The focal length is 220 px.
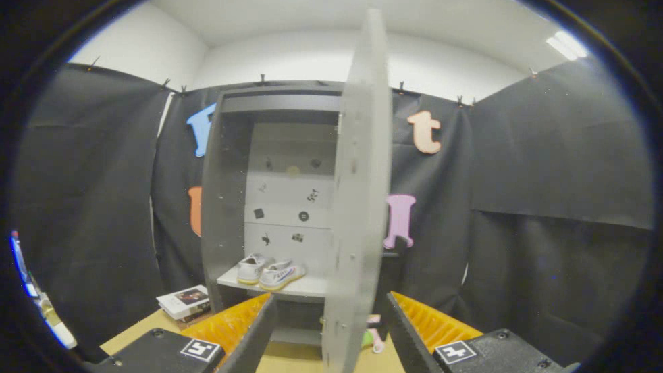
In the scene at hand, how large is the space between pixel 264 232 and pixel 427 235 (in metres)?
0.771

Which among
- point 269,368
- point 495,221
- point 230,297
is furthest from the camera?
point 495,221

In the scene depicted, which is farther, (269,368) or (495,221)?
(495,221)

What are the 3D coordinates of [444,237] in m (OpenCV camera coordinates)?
(0.577, 0.278, 0.992)

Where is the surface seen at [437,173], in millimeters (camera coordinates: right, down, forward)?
(528, -91, 1027)

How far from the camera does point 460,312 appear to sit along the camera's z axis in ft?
2.830

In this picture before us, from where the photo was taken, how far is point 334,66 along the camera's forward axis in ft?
3.785

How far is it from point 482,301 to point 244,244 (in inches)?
45.31

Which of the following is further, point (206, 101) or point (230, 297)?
point (206, 101)

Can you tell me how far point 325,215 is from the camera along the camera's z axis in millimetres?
824

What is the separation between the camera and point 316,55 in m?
1.171

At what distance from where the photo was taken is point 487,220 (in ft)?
2.896

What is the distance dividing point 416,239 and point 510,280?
53.9 centimetres

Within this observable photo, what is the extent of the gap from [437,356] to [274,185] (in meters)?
0.827

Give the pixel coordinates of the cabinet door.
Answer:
(356, 202)

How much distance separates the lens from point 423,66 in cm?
114.8

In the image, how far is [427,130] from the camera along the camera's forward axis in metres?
1.076

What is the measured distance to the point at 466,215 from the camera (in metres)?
0.989
